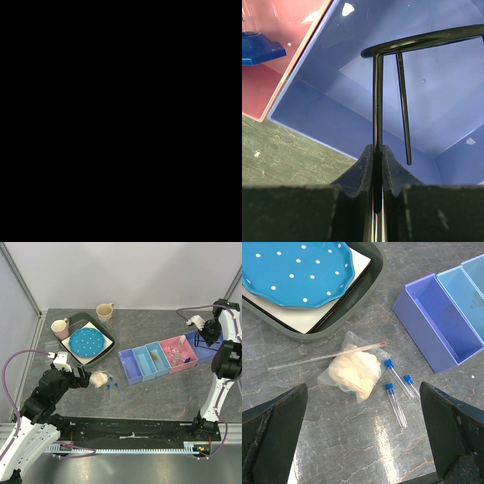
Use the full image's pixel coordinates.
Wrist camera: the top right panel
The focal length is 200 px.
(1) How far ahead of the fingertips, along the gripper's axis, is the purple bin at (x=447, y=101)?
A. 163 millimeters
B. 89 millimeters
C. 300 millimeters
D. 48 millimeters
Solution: B. 89 millimeters
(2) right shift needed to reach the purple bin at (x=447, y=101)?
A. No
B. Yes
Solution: B. Yes
